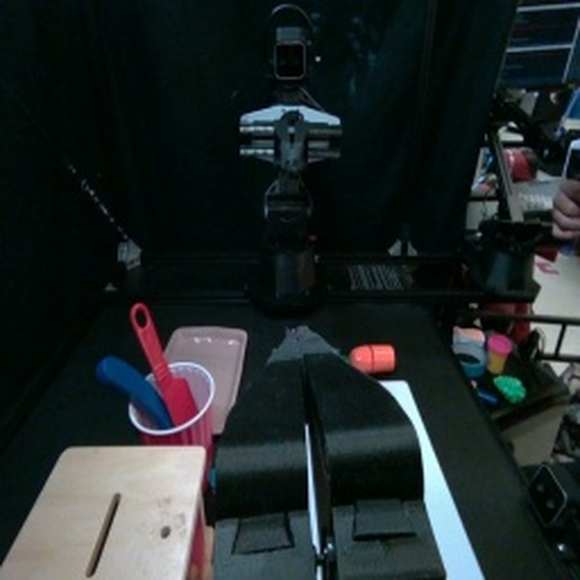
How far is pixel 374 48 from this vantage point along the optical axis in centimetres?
72.0

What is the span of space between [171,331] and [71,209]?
260mm

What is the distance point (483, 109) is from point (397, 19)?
220 millimetres

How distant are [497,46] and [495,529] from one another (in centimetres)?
63.6

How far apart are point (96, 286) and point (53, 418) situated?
264mm

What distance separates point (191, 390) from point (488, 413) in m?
0.415

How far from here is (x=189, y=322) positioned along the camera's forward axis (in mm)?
684

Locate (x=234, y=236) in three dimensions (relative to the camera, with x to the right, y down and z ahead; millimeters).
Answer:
(-140, -105, 856)

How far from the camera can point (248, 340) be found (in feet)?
2.103

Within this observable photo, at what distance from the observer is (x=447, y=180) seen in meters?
0.778

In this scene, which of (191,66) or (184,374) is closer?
(184,374)

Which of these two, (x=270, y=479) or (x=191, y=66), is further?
(x=191, y=66)

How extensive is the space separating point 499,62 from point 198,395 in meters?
0.706

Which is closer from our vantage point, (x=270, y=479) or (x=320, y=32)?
(x=270, y=479)

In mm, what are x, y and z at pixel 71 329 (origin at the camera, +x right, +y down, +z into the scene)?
(-413, 49, 656)

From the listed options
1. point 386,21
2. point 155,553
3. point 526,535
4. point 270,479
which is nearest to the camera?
point 270,479

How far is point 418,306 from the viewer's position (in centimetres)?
71.8

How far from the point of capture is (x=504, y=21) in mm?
650

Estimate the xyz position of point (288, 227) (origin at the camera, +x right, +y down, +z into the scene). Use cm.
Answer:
(-0.7, -9.6, 67.5)

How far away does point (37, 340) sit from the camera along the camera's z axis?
1.894 feet

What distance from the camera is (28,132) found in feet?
1.860

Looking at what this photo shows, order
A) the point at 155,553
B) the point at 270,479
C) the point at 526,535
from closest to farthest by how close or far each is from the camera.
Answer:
the point at 270,479, the point at 155,553, the point at 526,535

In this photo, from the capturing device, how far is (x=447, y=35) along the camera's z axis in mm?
709
